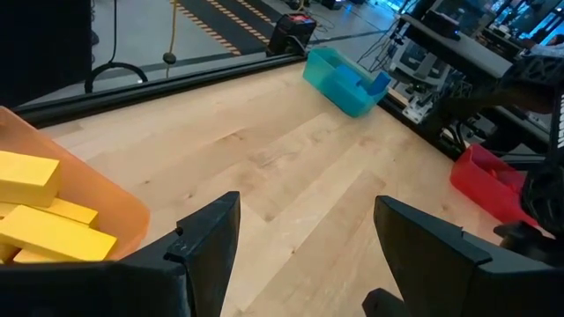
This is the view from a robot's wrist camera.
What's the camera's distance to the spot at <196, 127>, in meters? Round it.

~0.43 meters

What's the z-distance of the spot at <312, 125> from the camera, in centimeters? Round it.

~57 centimeters

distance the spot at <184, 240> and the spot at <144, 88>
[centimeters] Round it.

~43 centimeters

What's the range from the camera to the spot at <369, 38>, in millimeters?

~4759 millimeters

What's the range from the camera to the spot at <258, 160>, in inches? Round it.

~17 inches

